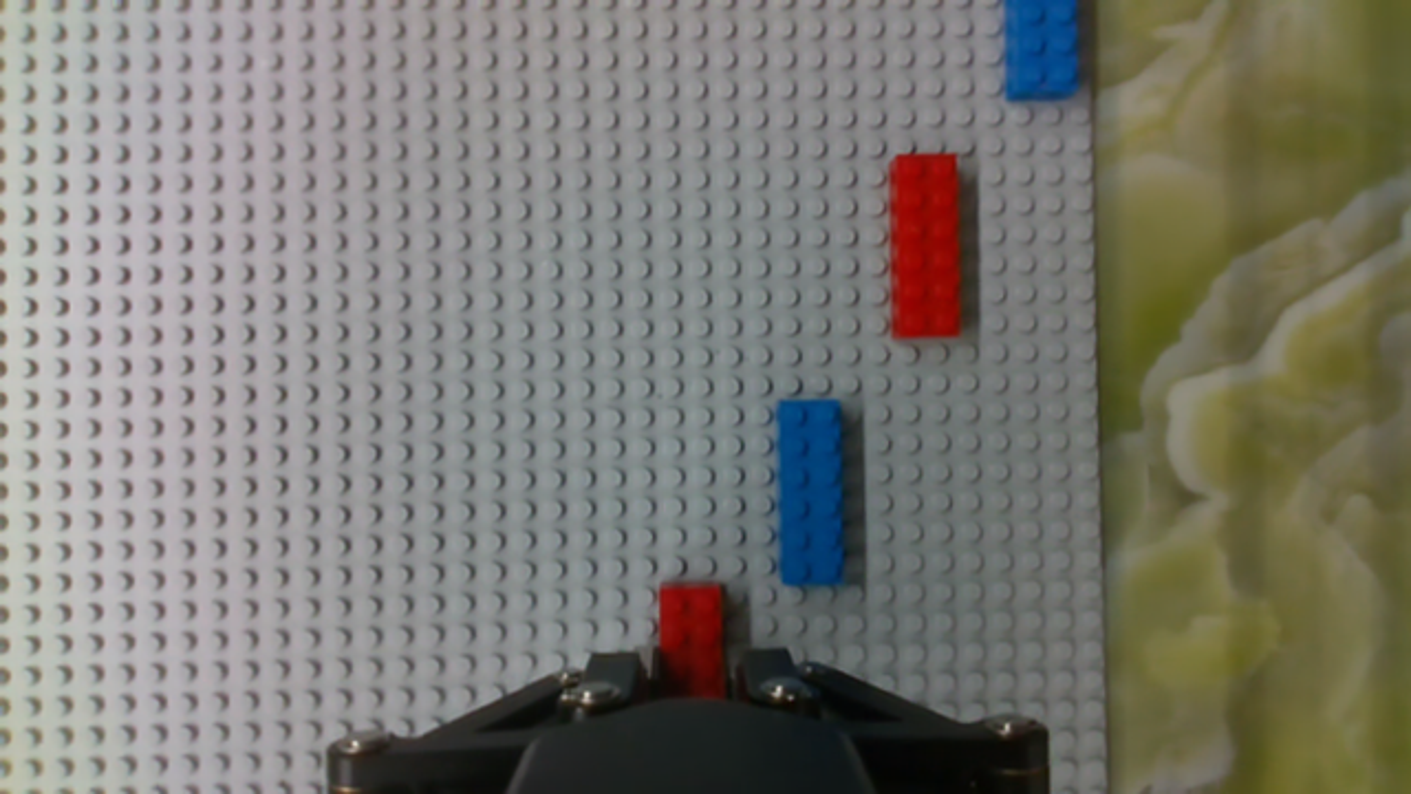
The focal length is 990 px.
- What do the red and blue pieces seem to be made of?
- Hard, shiny plastic
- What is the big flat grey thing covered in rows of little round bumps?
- It is a studded baseplate for building with toy bricks.
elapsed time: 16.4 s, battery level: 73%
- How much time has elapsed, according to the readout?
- The elapsed time is 16.4 s.
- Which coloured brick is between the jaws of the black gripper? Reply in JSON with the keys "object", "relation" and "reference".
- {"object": "red brick", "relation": "between", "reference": "jaws of the black gripper"}
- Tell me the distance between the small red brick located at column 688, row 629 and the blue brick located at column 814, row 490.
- 4.8 centimetres.
